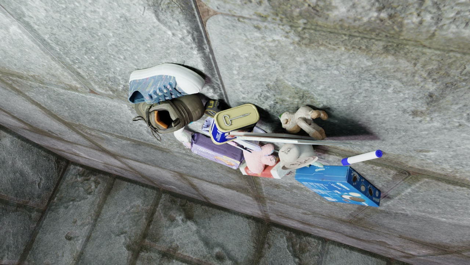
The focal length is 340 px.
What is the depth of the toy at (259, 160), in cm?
105.0
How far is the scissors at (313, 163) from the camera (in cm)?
104.1
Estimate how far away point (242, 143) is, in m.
0.935
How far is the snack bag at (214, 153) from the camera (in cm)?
119.0
